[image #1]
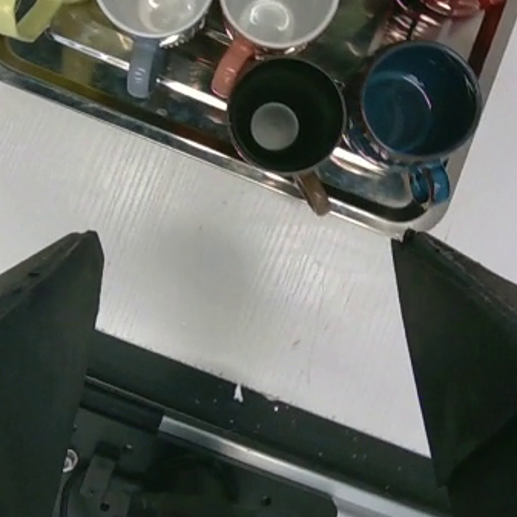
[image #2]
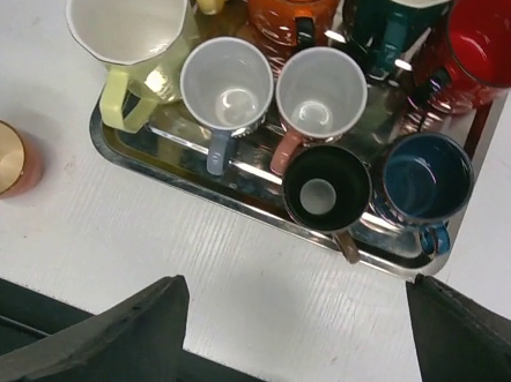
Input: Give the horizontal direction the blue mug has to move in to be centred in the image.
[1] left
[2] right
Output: 1
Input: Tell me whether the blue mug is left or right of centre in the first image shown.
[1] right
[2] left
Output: 1
